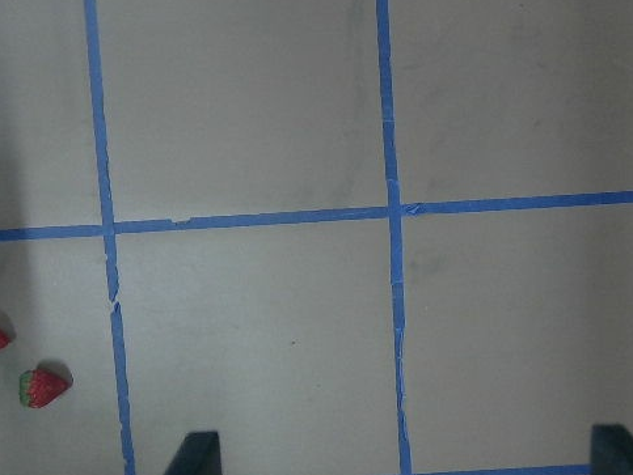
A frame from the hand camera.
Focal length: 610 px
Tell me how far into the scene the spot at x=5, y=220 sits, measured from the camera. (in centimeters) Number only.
53.7

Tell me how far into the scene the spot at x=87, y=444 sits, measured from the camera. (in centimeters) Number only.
55.6

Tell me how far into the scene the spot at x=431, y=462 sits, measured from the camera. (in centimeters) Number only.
53.8

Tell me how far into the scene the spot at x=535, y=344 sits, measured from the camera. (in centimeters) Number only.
52.1

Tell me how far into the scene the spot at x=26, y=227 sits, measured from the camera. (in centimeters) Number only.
53.7

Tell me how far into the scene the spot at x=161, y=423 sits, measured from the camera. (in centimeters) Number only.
54.9

